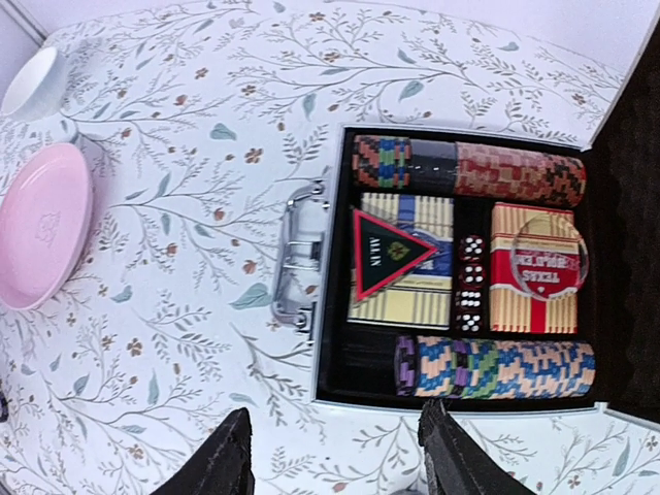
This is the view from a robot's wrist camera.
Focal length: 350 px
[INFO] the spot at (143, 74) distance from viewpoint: 35.8 centimetres
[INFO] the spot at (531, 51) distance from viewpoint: 29.7 centimetres
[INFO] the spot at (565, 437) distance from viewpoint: 20.0 centimetres
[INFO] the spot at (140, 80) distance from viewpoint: 35.6 centimetres
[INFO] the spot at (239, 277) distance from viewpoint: 27.0 centimetres
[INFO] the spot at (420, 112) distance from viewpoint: 28.9 centimetres
